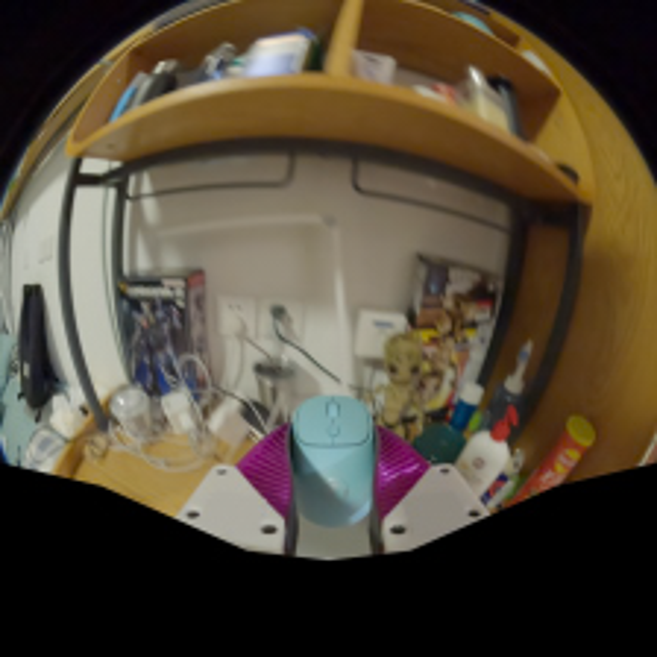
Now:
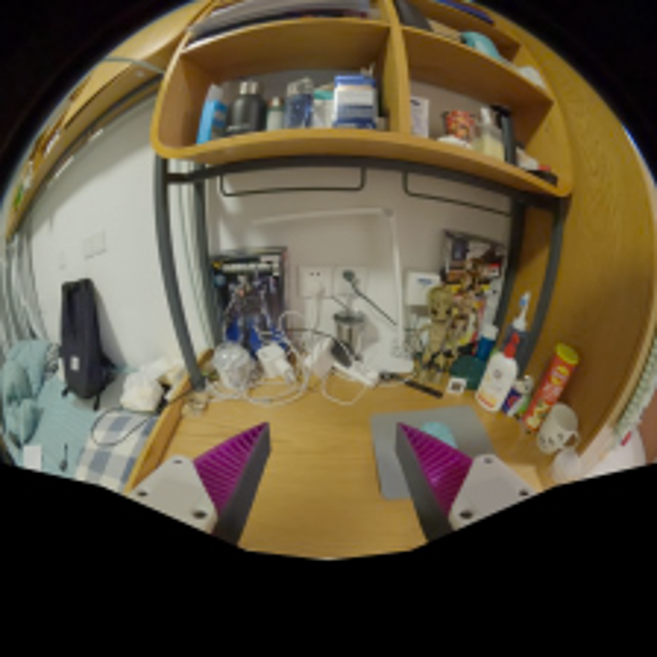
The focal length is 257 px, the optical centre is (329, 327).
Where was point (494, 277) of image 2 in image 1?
[483, 319]
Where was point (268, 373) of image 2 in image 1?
[173, 428]
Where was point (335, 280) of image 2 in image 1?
[261, 316]
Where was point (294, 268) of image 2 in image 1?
[211, 297]
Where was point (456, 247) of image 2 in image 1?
[431, 277]
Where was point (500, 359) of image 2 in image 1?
[484, 441]
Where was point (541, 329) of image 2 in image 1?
[544, 392]
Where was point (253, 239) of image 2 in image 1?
[169, 256]
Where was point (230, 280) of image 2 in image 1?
[133, 306]
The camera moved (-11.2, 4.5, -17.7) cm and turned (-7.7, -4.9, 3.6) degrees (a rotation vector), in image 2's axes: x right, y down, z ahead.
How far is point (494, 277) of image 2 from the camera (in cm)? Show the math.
Match in image 1: (483, 319)
Lens distortion: too large to triangulate
Estimated depth ≈ 59.2 cm
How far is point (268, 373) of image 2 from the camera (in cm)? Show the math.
Match in image 1: (173, 428)
Lens distortion: too large to triangulate
Estimated depth ≈ 65.5 cm
